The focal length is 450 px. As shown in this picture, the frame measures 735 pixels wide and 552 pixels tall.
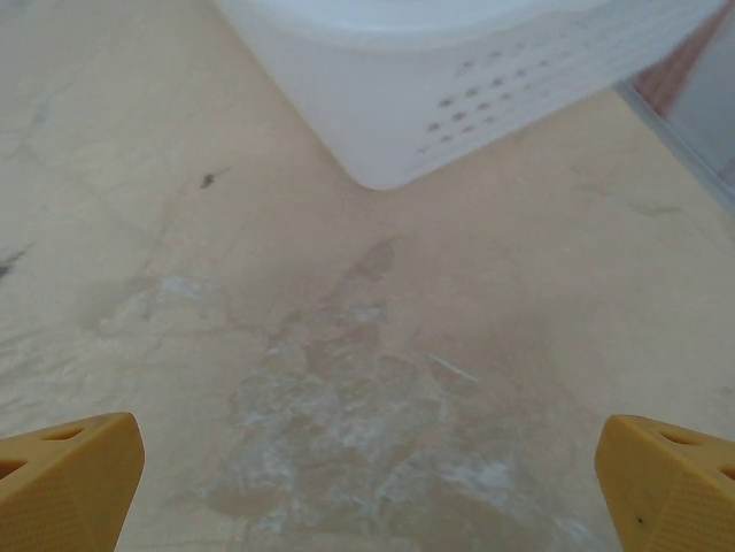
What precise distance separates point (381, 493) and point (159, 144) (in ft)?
0.611

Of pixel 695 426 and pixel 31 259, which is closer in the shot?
pixel 695 426

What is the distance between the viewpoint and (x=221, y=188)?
0.676ft

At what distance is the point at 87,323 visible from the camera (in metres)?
0.172

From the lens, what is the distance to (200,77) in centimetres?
24.4

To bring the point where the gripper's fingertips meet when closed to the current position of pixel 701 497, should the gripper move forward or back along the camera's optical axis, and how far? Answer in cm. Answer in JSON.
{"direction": "back", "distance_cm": 2.8}

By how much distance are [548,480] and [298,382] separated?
0.090m

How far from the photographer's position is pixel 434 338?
0.562 feet

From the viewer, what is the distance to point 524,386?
0.163 m

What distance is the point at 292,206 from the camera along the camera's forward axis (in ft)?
0.661

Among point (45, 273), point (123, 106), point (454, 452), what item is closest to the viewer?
point (454, 452)

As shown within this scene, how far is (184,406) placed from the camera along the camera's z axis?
0.157m

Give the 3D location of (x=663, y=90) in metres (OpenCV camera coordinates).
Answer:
(0.189, -0.116, 0.284)

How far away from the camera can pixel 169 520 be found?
0.140 metres

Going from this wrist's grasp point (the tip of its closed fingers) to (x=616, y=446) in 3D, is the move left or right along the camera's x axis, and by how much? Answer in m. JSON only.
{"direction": "right", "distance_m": 0.048}

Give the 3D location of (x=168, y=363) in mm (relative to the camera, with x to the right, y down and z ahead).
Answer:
(-72, 33, 165)

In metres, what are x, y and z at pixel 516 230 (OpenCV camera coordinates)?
(0.066, -0.019, 0.197)

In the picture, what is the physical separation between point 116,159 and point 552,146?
21.1 cm

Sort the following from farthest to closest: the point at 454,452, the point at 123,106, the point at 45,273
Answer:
the point at 123,106
the point at 45,273
the point at 454,452

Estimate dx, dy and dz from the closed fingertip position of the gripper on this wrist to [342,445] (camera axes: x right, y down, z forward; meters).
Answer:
(-0.008, 0.024, 0.058)

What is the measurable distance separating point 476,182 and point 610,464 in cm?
14.4

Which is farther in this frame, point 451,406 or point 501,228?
point 501,228

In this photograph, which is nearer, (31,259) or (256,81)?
(31,259)

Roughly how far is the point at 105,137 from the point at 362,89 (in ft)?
0.514

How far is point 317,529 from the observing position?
0.139 metres

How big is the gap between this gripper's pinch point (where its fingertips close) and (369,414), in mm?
65

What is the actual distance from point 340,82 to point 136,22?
0.209 meters
